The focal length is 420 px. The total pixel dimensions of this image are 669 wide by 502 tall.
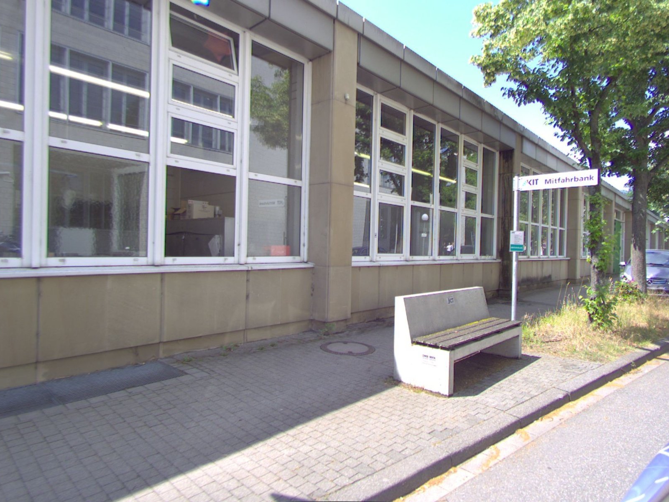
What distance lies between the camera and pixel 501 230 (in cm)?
1218

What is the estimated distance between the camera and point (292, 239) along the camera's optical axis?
681 centimetres

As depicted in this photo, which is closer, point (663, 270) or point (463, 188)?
point (463, 188)

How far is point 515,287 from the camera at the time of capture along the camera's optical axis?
12.1 m

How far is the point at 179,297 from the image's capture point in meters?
4.99

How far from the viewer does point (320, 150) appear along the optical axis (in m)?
6.49

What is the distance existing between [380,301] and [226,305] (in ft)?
11.0

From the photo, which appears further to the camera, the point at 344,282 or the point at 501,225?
the point at 501,225

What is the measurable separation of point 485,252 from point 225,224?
8592mm

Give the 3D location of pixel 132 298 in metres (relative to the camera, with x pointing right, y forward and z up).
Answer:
(-2.22, 4.60, -0.50)

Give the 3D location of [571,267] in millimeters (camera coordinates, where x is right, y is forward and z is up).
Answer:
(10232, 17760, -681)

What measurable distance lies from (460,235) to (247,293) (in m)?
6.59

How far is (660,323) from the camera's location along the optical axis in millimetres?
7811

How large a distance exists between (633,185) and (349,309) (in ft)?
29.8

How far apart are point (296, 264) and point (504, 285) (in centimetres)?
805

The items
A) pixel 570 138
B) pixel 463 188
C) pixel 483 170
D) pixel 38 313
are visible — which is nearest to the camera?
pixel 38 313

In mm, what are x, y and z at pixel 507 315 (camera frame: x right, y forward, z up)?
(3668, 8767, -1307)

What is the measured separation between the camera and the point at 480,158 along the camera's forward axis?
1132cm

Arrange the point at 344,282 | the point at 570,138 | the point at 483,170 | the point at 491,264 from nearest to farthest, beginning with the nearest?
the point at 344,282 < the point at 570,138 < the point at 491,264 < the point at 483,170

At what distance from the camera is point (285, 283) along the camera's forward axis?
6.20m

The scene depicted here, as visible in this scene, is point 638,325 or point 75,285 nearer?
point 75,285

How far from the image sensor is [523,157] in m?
13.4

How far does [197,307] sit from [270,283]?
3.77 ft
